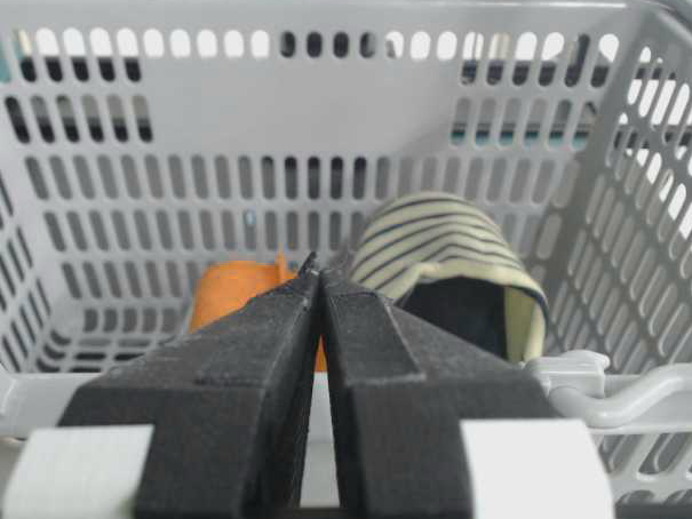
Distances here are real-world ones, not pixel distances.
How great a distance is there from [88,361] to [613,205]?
387 mm

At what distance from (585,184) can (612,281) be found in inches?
3.07

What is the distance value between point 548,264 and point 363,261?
7.16 inches

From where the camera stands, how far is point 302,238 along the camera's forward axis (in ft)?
1.762

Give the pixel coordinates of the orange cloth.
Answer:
(239, 296)

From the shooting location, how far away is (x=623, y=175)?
457 millimetres

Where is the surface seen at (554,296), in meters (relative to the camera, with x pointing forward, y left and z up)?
(0.548, -0.156, -0.028)

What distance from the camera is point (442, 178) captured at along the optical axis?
0.498 meters

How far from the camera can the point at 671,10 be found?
16.21 inches

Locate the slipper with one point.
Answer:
(439, 249)

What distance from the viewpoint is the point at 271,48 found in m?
0.429

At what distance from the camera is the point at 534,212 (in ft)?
1.728

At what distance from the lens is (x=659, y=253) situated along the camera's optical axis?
1.345 ft

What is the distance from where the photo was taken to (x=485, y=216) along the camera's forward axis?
0.485m

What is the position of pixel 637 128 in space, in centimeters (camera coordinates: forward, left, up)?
(43.6, -17.4, 7.8)

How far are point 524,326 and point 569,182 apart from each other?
16.2cm
